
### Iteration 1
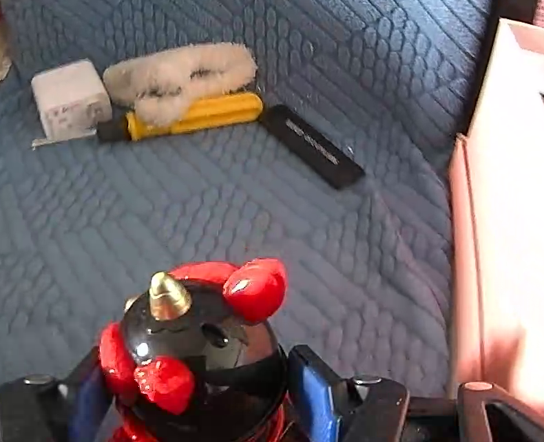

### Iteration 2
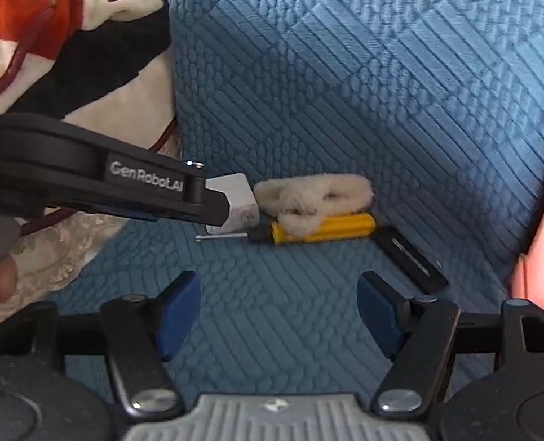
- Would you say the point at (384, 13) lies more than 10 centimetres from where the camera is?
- yes
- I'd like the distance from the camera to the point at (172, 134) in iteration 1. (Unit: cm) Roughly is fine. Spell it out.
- thirty-three centimetres
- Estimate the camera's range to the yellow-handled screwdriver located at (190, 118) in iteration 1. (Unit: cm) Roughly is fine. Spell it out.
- thirty-two centimetres
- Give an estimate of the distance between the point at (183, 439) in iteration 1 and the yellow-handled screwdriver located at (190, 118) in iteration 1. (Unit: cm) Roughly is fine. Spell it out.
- twenty-four centimetres
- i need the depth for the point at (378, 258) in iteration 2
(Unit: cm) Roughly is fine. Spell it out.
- thirty-three centimetres
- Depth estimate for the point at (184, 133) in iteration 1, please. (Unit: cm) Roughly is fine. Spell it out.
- thirty-three centimetres
